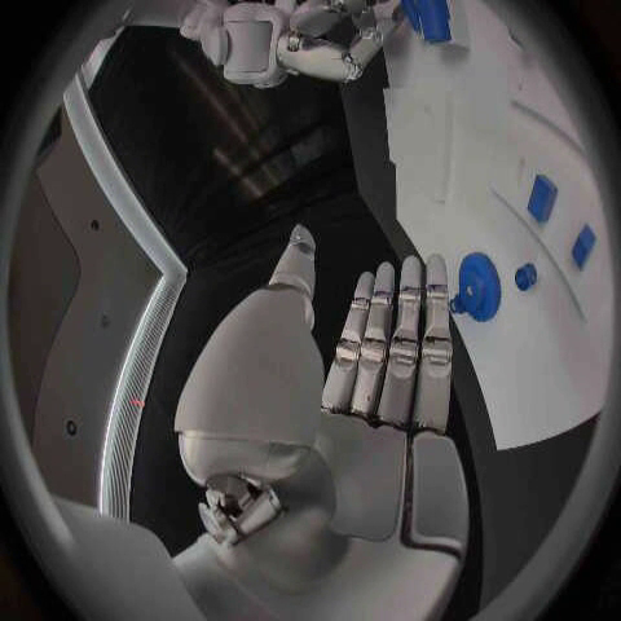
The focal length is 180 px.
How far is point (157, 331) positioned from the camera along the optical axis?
133.0cm

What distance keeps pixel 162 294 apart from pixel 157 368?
0.59 m

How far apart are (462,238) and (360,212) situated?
3.312 feet

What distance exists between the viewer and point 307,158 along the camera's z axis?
1.00 metres

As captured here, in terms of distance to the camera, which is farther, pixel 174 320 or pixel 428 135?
pixel 174 320

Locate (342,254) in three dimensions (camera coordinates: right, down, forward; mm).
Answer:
(167, -260, 968)

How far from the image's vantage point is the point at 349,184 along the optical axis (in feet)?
3.71

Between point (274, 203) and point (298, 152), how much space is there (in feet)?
1.22

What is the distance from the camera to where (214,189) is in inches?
43.38

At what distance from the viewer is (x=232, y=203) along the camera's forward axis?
120.8 cm

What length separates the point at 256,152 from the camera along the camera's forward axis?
0.95 meters

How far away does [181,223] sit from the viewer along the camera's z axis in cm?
126.0

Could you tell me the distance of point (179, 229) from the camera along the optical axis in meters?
1.30

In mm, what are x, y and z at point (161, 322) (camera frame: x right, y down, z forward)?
(-1507, 88, 1371)

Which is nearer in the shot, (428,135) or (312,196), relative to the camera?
(428,135)

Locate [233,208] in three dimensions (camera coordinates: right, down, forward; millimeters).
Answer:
(-634, -661, 1244)

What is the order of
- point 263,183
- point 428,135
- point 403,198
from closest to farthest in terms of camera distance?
point 428,135 → point 403,198 → point 263,183

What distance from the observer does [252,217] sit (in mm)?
1317

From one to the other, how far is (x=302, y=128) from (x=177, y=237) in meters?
1.38

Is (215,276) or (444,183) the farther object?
(215,276)

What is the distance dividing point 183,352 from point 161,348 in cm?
49.6

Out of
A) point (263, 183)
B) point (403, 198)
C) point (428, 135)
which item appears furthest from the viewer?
point (263, 183)

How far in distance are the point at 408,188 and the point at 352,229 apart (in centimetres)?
81.3
